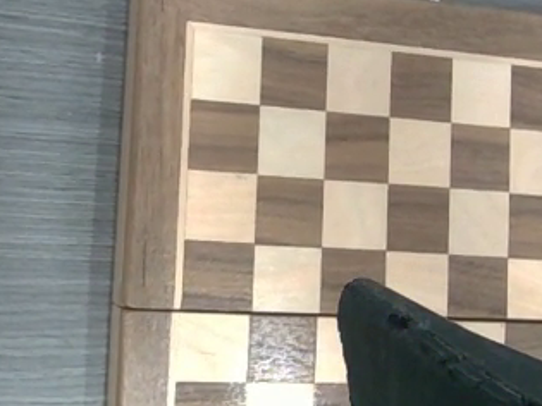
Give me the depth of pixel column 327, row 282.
Roughly 33.1 cm.
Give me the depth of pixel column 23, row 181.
Roughly 30.9 cm.
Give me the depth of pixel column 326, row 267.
Roughly 33.1 cm.
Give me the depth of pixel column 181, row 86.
Roughly 31.1 cm.
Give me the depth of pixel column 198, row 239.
Roughly 31.0 cm.
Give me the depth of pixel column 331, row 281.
Roughly 33.1 cm.
